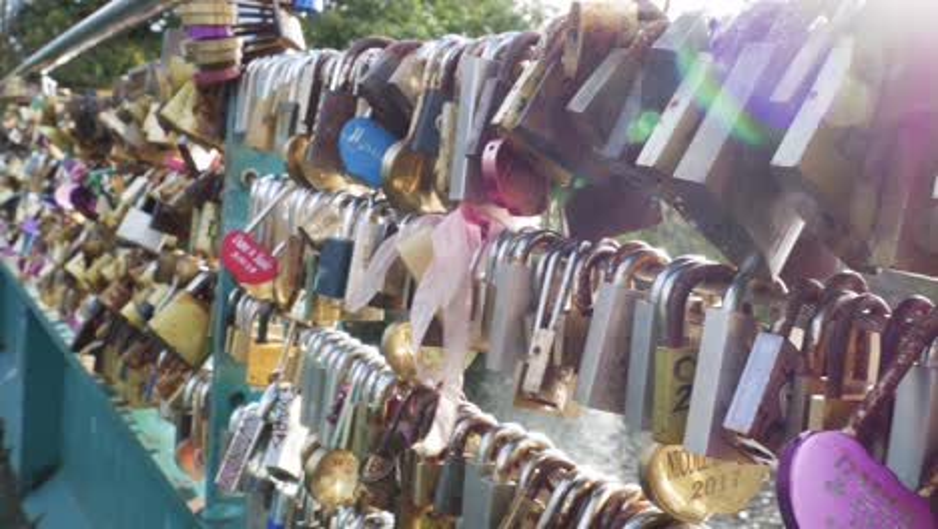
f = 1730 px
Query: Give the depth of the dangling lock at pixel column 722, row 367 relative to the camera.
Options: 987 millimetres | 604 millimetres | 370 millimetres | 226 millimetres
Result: 604 millimetres
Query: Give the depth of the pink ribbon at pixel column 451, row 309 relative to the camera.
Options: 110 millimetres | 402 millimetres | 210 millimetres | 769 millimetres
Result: 769 millimetres
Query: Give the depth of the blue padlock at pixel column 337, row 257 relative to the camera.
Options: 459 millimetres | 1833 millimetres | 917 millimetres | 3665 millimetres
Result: 917 millimetres
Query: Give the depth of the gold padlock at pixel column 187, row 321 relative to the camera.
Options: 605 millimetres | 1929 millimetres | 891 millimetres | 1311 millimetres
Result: 1311 millimetres
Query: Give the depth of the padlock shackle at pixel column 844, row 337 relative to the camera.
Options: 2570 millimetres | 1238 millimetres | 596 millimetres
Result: 596 millimetres
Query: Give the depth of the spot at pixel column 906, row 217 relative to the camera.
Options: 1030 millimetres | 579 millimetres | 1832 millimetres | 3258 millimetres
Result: 579 millimetres
